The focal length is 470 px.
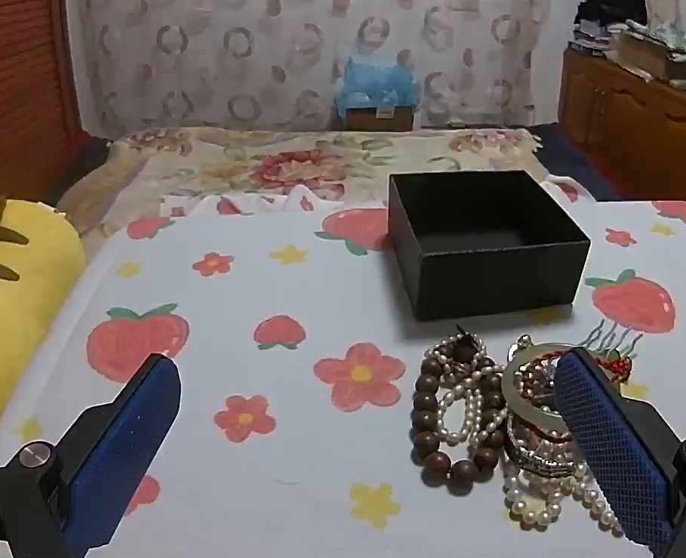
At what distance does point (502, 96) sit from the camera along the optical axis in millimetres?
2081

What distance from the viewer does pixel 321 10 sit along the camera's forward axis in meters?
1.853

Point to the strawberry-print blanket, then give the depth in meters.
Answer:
(292, 526), 0.205 meters

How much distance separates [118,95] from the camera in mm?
1978

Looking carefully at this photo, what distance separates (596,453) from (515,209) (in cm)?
35.7

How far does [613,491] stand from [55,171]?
4.359 feet

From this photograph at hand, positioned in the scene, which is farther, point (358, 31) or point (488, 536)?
point (358, 31)

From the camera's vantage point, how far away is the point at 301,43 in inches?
76.18

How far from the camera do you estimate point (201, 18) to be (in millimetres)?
1813

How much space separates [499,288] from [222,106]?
2063 mm

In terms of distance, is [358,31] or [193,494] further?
[358,31]

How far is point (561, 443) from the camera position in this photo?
0.223 meters

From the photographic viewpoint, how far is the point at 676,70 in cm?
130.2

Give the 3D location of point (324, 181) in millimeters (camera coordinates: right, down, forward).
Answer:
(-48, -253, 1195)

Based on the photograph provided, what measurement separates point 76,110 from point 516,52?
1.943 m

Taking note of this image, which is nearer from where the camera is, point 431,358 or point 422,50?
point 431,358

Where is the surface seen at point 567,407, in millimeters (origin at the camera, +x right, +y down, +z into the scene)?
(54, 33, 101)

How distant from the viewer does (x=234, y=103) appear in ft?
6.783
